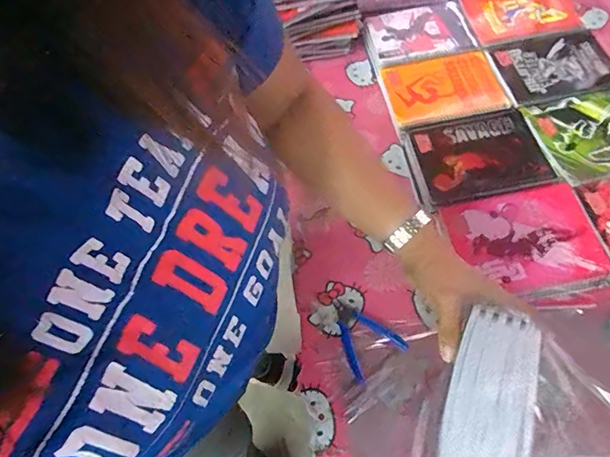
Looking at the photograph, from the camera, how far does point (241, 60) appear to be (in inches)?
10.91

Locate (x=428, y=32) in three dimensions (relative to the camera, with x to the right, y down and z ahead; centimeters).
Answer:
(24.9, -39.7, 87.3)

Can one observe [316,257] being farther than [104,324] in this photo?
Yes

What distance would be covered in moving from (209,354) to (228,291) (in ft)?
0.135

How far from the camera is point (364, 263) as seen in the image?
68.3 centimetres

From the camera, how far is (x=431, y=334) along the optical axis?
612mm

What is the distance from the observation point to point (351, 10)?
2.768ft

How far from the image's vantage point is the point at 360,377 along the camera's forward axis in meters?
0.601

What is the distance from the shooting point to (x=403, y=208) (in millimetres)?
447

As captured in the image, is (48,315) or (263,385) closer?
(48,315)

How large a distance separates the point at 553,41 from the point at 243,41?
0.806 meters

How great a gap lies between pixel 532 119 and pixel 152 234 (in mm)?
704

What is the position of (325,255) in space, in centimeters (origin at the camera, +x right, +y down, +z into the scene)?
(3.2, 4.3, 69.9)

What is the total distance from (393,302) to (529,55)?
540 mm

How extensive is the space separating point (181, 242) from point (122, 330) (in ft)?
0.194

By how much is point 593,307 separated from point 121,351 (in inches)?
25.05

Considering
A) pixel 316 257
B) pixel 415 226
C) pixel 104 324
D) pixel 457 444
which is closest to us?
pixel 104 324

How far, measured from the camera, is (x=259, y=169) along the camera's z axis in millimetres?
304

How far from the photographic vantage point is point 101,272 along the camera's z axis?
225mm

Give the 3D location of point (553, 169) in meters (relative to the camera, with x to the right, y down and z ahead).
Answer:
(0.392, -0.093, 0.680)

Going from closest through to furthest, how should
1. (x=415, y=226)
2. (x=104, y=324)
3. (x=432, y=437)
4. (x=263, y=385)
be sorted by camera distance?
(x=104, y=324) → (x=415, y=226) → (x=432, y=437) → (x=263, y=385)

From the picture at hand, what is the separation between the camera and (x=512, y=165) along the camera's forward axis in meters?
0.690
